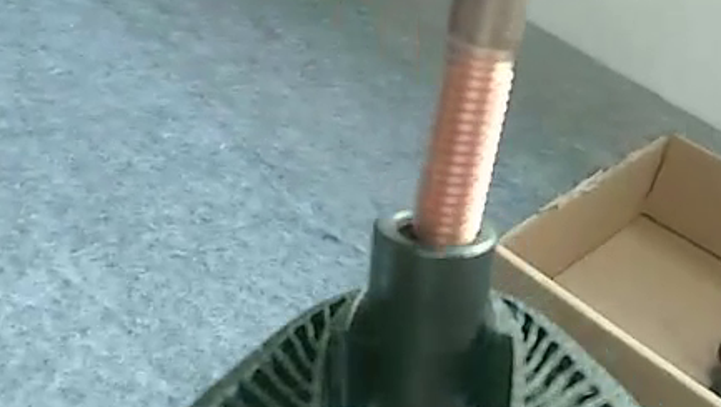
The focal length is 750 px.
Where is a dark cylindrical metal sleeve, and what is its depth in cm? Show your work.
Pixel: (418, 319)
Edge pixels: (349, 331), (476, 346)
Size in the image = sqrt((476 - 349)^2 + (346 - 331)^2) = 128 px
Physical size: about 1.9 cm
Distance = focal length * physical size / size in the image = 750 * 1.9 / 128 = 11.1 cm
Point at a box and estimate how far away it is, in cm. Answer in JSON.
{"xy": [651, 261], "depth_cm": 37.4}
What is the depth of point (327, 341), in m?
0.11
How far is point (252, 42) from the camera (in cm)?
50.1
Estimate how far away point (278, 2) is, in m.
0.56
